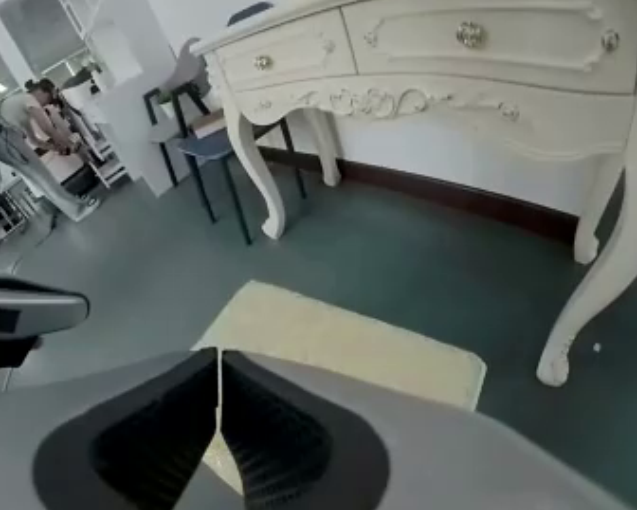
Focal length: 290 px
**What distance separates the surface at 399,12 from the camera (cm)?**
33

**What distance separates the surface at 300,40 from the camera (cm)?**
45

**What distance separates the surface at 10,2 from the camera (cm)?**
111

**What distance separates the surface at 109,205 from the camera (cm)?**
176

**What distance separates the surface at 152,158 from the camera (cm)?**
149

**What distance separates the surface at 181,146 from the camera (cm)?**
102

